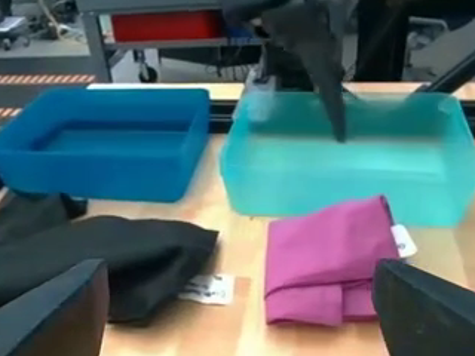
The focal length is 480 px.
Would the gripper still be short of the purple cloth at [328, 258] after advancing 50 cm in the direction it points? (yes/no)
No.
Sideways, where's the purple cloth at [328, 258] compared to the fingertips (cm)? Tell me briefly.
Probably 10.4 cm to the right.
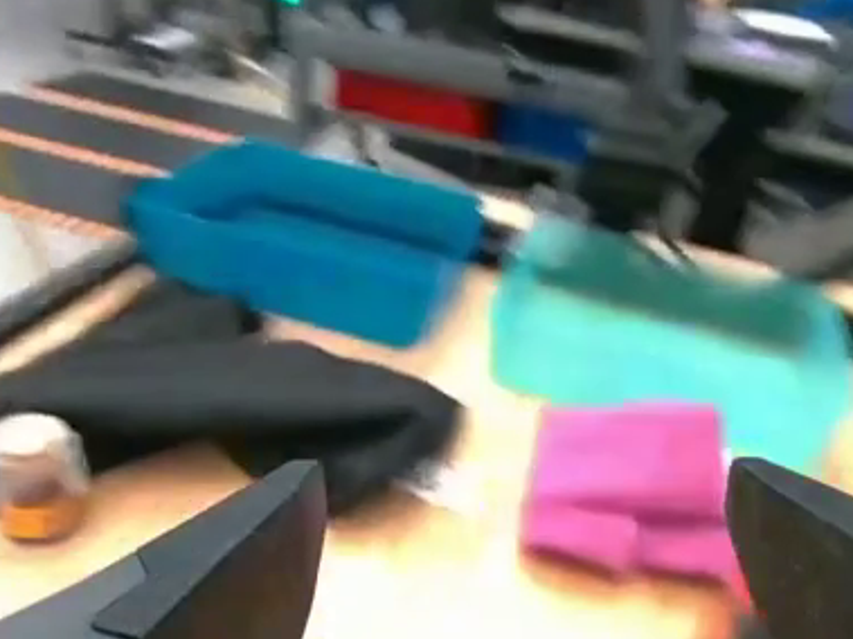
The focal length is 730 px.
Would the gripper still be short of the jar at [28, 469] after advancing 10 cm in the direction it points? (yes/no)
Yes.
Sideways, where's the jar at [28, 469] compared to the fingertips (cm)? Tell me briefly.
Probably 21.0 cm to the left.
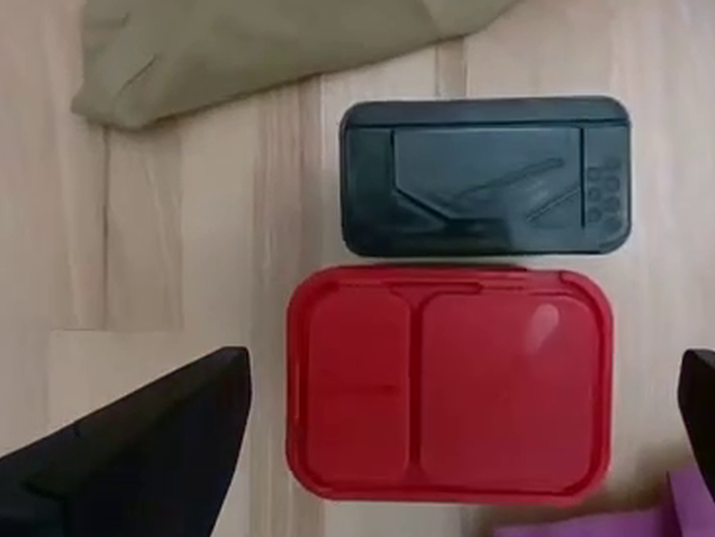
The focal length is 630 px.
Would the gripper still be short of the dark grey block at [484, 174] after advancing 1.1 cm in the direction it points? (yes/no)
Yes.
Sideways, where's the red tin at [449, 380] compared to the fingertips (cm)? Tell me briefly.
Probably 0.2 cm to the left.
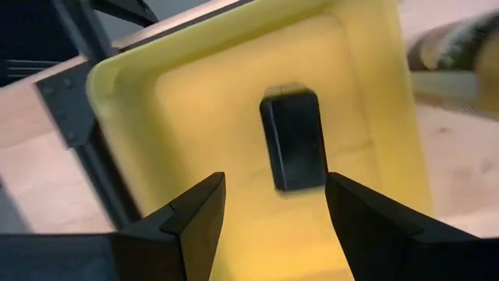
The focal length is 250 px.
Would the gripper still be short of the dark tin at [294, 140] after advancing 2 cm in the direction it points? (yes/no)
Yes.
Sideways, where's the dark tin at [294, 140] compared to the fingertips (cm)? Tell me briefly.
Probably 1.3 cm to the right.
